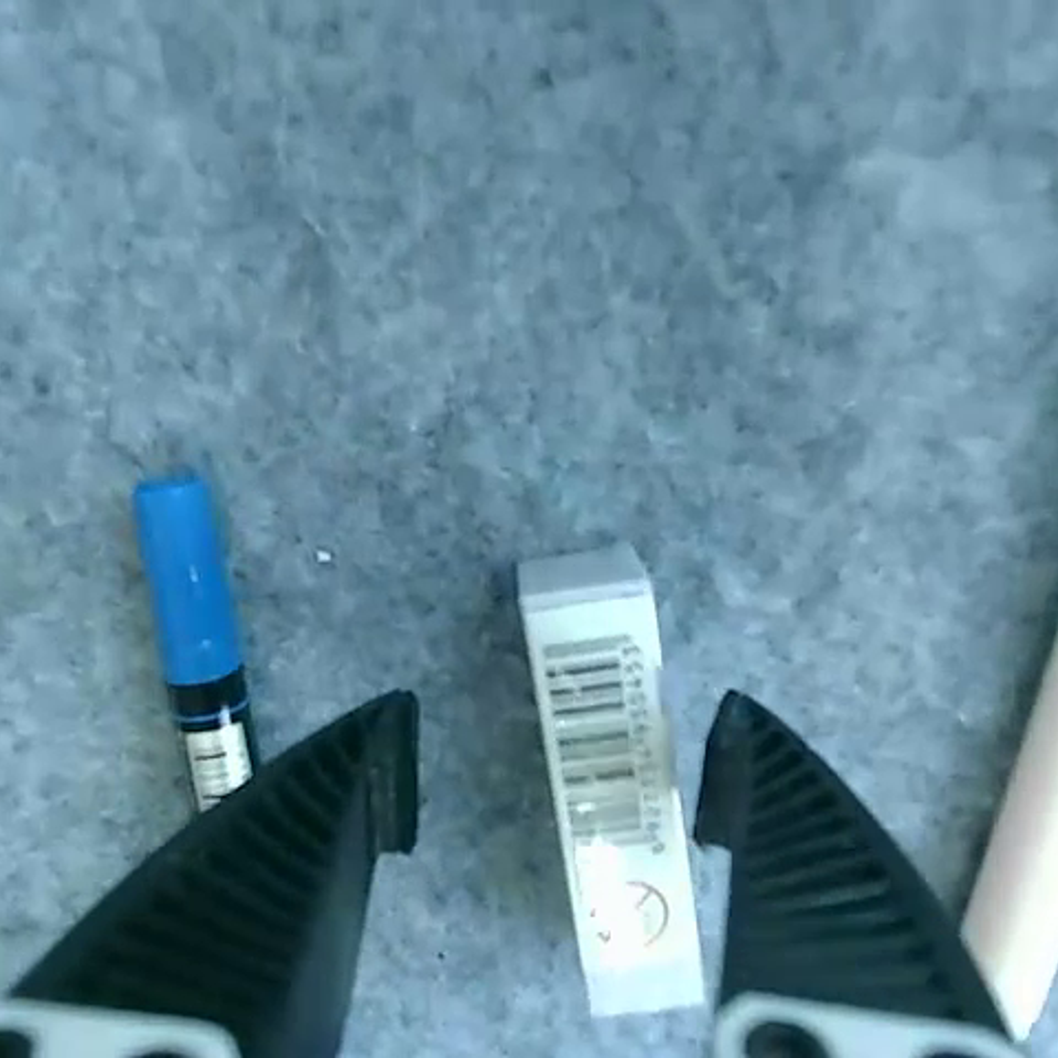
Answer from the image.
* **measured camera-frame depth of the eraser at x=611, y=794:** 12 centimeters
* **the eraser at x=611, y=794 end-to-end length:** 6 centimeters
